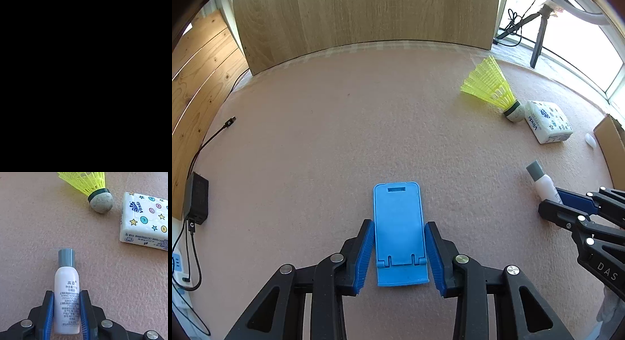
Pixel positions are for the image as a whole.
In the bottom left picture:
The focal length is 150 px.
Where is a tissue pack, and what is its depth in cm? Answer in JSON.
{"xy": [155, 222], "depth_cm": 11.8}
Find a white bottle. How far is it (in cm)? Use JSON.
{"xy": [67, 301], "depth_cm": 10.9}
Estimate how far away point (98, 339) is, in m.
0.070
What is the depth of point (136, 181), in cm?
18.1
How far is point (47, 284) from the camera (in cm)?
13.9
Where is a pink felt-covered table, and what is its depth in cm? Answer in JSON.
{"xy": [17, 205], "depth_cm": 19.2}
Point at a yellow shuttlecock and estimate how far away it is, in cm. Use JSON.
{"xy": [86, 173], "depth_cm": 14.7}
